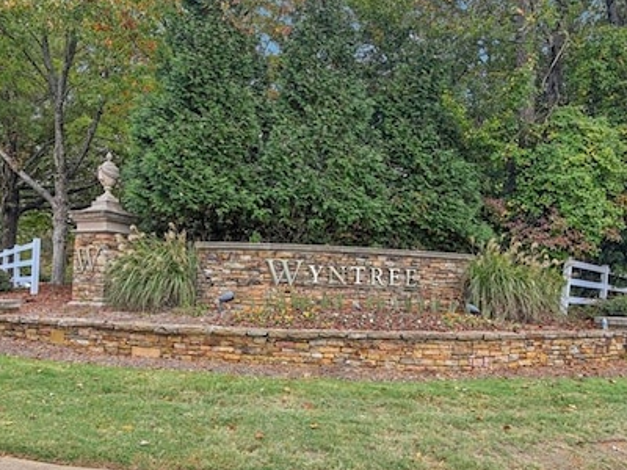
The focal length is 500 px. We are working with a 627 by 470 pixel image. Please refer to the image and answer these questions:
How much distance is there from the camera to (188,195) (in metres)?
7.88

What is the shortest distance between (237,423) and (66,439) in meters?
1.25

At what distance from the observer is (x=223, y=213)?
8.19m

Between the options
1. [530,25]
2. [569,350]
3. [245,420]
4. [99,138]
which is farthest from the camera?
[99,138]

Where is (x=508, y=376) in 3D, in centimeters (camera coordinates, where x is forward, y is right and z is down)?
(600, 234, 171)

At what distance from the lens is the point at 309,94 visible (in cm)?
889

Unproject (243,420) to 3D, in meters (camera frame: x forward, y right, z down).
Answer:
(4.00, -0.57, 1.52)

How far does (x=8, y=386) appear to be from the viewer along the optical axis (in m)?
4.49

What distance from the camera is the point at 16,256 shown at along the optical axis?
1187cm

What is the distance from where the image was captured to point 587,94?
11.2 m

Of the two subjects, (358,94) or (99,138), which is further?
(99,138)

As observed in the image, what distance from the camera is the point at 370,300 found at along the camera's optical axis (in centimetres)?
790

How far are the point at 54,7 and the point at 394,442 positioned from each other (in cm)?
1044

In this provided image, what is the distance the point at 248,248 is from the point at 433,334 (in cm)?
320

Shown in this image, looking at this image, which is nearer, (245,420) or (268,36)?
(245,420)

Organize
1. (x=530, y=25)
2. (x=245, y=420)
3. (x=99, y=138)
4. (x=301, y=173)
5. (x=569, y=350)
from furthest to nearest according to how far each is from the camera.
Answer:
(x=99, y=138) > (x=530, y=25) > (x=301, y=173) > (x=569, y=350) > (x=245, y=420)

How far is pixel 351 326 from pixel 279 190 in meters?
2.62

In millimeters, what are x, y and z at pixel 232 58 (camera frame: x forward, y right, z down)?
(8906, -1399, -3002)

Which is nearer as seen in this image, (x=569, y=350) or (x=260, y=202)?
(x=569, y=350)

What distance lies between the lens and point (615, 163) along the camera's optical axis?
30.9 ft

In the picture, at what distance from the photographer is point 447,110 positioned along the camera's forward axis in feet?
32.1

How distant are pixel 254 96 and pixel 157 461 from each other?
7005mm

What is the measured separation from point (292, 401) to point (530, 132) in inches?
309
